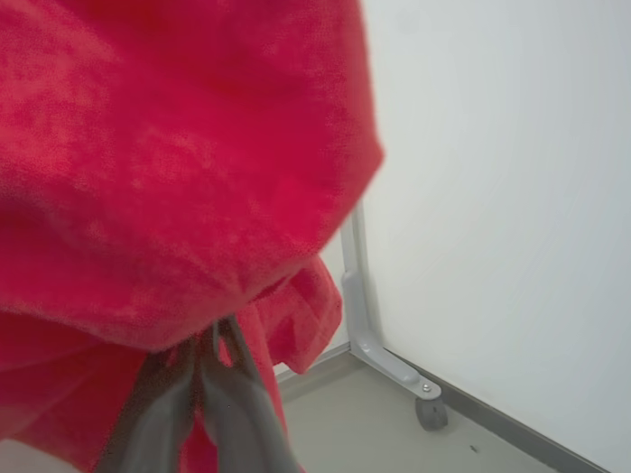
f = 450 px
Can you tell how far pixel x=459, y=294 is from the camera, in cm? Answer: around 77.5 cm
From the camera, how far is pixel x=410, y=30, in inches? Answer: around 27.5 in
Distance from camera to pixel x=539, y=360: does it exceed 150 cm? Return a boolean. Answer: false
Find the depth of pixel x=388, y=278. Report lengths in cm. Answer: around 90.8 cm
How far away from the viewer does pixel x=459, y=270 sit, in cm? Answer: around 76.2 cm
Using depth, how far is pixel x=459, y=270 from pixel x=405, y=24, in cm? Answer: around 36.4 cm
